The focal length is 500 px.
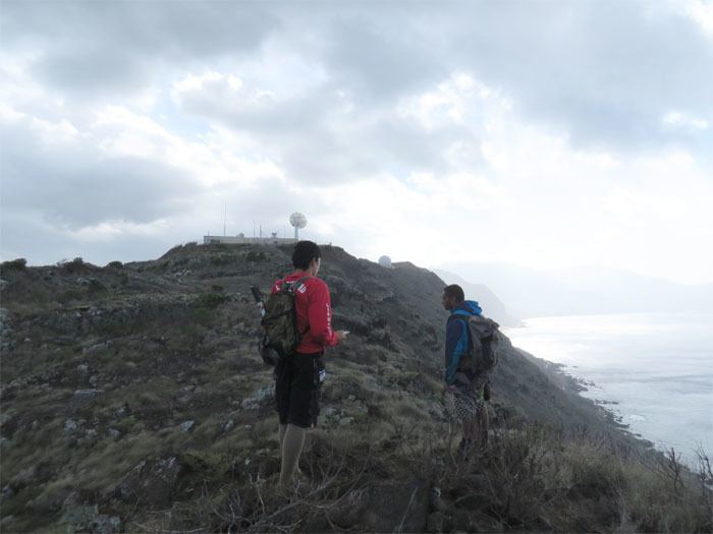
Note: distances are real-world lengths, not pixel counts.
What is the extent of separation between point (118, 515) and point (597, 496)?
18.5 ft

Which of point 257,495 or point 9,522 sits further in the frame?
point 9,522

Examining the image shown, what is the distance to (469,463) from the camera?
4211 mm

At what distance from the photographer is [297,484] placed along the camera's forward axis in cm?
382

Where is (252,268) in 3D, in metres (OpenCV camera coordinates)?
(-6.28, 0.06, 29.84)

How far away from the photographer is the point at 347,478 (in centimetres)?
411

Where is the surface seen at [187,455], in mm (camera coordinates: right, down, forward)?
(-1995, 2230, 5875)

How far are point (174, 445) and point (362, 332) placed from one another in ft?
33.2

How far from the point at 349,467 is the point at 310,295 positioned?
5.09ft

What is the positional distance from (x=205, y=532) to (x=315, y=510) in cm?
75

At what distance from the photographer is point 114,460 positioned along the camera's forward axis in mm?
8516

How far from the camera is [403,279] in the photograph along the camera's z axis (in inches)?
2047

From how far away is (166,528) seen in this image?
3.50 m

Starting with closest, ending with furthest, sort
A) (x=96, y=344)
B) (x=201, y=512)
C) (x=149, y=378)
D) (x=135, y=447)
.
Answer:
1. (x=201, y=512)
2. (x=135, y=447)
3. (x=149, y=378)
4. (x=96, y=344)

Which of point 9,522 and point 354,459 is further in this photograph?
point 9,522

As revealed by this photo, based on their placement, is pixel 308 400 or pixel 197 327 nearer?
pixel 308 400

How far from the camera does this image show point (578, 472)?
16.4ft

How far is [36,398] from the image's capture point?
39.6ft

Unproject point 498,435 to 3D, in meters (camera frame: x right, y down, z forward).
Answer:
(1.63, 1.94, 5.68)

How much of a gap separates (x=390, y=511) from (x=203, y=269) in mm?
29406

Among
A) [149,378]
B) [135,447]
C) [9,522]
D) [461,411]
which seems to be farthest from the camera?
[149,378]

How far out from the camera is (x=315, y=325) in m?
4.12

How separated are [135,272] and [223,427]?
65.1 feet
